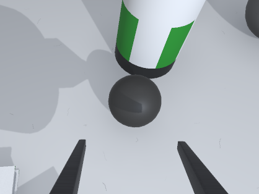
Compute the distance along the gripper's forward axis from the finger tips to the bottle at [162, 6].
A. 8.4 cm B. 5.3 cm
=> B
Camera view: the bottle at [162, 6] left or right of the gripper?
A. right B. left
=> A
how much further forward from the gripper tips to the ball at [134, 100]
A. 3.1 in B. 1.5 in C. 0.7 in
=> B
